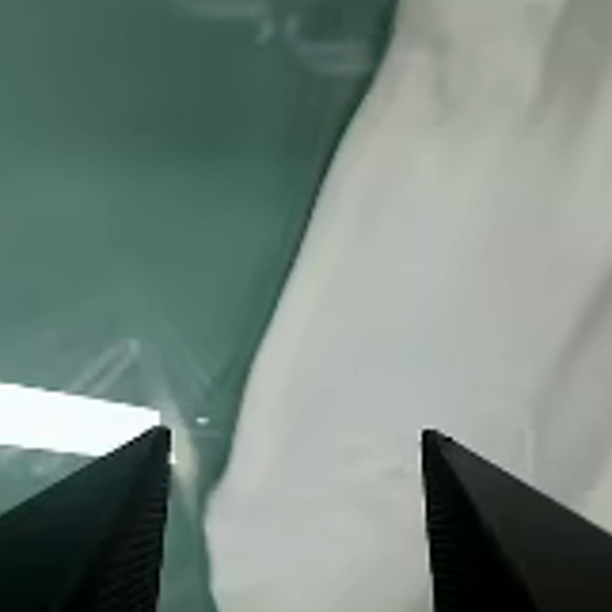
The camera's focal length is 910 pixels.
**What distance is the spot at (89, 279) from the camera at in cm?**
21.8

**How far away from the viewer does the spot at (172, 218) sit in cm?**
22.4

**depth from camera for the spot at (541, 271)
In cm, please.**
32.1

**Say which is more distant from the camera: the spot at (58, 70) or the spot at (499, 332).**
spot at (499, 332)

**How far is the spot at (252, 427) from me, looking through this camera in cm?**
27.6

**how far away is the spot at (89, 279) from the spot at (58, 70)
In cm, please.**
5.1

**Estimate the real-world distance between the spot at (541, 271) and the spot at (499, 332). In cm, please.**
2.6

